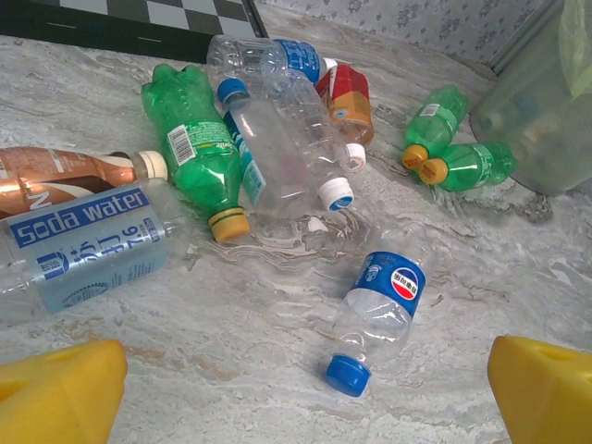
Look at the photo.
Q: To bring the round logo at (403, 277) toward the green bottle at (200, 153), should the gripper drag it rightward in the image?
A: no
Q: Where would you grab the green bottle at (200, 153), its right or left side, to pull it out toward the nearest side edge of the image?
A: left
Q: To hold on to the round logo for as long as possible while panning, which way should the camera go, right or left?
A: right
